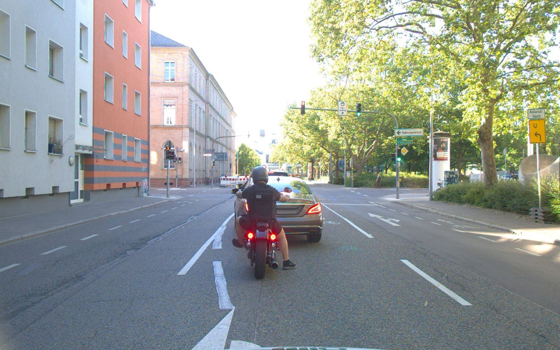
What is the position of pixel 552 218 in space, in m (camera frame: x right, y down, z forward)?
(8.41, 1.39, 14.77)

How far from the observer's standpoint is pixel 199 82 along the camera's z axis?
56.5 meters

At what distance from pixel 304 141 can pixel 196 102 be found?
28.3 meters

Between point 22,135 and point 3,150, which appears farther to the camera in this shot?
point 22,135

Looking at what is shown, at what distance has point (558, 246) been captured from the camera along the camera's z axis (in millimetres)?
10890

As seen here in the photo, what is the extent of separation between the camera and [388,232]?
12.5 m

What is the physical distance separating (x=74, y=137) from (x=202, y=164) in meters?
37.9

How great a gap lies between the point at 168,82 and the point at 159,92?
968 centimetres

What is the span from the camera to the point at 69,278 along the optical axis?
715 centimetres

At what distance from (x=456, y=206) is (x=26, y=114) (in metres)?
17.8

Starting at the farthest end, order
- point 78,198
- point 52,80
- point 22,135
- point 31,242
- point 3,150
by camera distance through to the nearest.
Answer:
point 78,198 > point 52,80 > point 22,135 > point 3,150 > point 31,242

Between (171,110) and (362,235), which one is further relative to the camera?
(171,110)

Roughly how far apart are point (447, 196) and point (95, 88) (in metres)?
18.3

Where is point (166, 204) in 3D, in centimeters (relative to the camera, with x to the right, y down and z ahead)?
(-608, 160, 2417)

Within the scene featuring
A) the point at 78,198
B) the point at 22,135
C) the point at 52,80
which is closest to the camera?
the point at 22,135

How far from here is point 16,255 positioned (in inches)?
363

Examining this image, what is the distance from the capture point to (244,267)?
7065mm

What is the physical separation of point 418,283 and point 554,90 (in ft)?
58.5

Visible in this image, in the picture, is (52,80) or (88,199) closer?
(52,80)

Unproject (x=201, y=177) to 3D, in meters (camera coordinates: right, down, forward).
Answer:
(-10.03, 0.58, 57.26)

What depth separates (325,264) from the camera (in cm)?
799

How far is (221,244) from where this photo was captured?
10.2 meters

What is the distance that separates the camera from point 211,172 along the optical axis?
206ft
